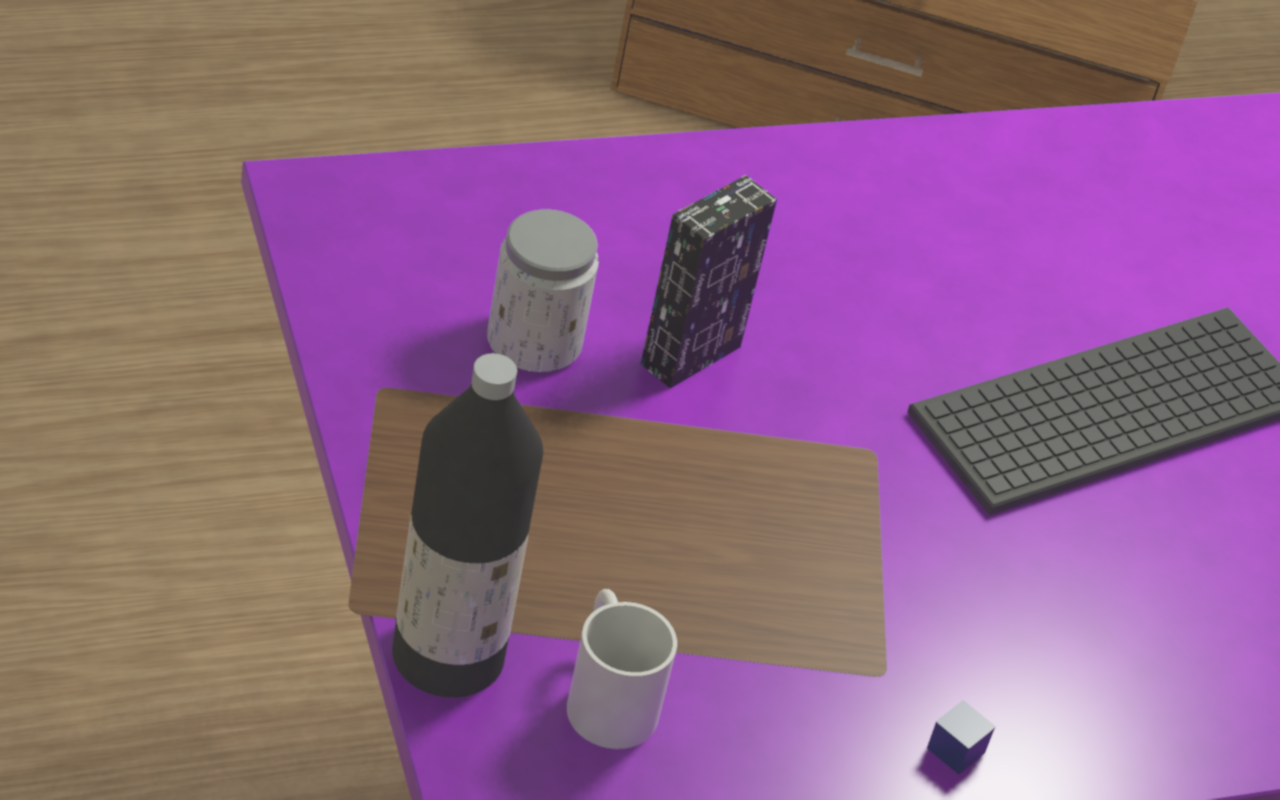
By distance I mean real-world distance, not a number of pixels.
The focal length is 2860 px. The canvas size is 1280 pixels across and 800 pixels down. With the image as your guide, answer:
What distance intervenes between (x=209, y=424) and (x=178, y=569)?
248 mm

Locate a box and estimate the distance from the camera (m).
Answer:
(707, 280), 2.385 m

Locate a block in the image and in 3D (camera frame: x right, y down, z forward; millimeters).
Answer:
[960, 737], at (246, 259, 2188)

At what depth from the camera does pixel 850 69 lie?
4076 millimetres

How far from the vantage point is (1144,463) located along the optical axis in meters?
2.479

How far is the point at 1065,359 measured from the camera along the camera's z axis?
2.542 meters

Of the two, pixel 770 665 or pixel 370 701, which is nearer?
pixel 770 665

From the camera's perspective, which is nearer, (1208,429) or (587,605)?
(587,605)

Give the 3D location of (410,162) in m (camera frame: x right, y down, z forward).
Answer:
(-0.210, -0.218, 2.616)

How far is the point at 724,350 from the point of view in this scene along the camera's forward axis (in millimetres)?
2488

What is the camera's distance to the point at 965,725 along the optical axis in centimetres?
219.7

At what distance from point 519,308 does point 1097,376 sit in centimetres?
52.8

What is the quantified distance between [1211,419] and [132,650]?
4.629ft

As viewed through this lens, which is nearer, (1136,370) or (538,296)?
(538,296)

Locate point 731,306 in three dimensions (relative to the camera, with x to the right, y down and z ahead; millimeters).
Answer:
(78, -80, 2446)

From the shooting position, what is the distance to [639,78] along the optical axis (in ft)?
13.744

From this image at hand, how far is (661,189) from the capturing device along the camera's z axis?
8.674ft

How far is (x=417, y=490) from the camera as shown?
2.067 m

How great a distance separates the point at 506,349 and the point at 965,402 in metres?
0.402
